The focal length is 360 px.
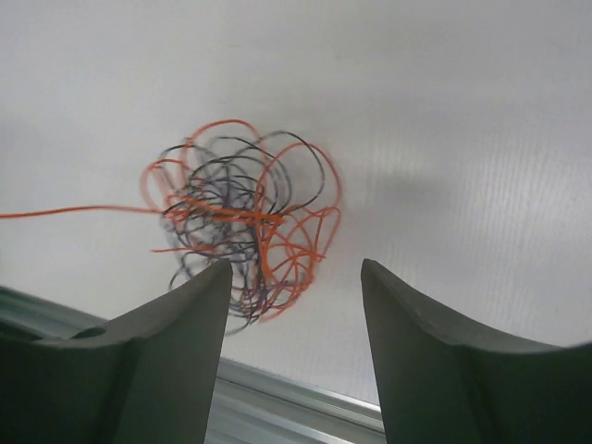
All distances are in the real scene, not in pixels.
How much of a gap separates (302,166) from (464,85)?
0.403 feet

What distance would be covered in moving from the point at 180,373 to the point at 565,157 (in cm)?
24.5

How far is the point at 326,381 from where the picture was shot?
0.983 ft

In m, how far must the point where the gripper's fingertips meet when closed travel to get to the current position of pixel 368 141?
0.144

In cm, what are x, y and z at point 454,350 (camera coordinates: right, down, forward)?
(2.7, 2.1, 6.2)

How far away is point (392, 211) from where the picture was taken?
0.259 metres

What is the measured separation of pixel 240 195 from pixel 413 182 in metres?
0.136

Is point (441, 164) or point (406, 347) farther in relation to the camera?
point (441, 164)

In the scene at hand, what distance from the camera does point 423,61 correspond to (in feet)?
0.779

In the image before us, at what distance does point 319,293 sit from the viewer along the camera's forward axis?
0.949 feet

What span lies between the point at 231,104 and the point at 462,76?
170 mm

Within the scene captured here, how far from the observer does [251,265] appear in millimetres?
307

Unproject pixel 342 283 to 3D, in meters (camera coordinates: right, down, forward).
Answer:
(0.035, 0.044, 0.281)

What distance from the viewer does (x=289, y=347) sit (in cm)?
30.7

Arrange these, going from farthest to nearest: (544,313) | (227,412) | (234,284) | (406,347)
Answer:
(227,412), (234,284), (544,313), (406,347)

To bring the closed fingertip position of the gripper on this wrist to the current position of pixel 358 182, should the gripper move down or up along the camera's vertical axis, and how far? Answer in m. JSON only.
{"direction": "up", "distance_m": 0.050}

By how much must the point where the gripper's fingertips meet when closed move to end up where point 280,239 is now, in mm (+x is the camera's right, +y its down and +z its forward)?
(-12, -8, 144)

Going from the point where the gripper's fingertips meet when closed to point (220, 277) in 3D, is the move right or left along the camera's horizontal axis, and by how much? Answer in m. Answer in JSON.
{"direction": "left", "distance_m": 0.026}

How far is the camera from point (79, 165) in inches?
14.12

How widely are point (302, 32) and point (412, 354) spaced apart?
248mm

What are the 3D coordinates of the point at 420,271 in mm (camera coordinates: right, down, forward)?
(88, 32, 259)

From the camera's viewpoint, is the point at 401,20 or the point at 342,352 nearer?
the point at 401,20

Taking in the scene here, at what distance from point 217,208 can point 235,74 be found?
0.110 metres

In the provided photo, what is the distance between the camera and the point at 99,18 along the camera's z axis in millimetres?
323

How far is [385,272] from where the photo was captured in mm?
126

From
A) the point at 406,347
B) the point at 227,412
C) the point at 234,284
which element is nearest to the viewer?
the point at 406,347

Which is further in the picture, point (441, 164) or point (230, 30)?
point (230, 30)
